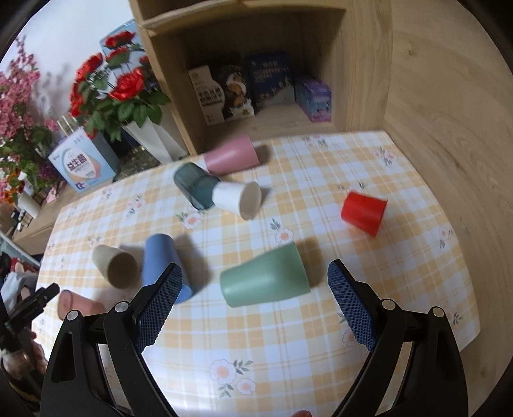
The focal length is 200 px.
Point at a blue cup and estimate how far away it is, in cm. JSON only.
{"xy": [161, 252], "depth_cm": 26.8}
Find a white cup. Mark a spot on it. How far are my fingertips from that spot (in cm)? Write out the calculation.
Where the fingertips would meet: at (255, 267), depth ≈ 12.9 cm
White cup: at (239, 199), depth ≈ 30.3 cm
Forward = object depth - fingertip depth = 30.3 - 12.9 = 17.4 cm
Right of the fingertips ≈ -2.2 cm
Down from the fingertips ≈ -5.8 cm
Total distance = sqrt(forward^2 + right^2 + down^2) = sqrt(17.4^2 + (-2.2)^2 + (-5.8)^2) = 18.5 cm
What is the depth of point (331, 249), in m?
0.287
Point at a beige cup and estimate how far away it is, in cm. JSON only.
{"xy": [116, 264], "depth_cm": 30.6}
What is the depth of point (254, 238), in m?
0.324
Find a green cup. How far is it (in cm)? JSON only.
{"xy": [275, 275], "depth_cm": 21.6}
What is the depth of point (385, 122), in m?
0.426
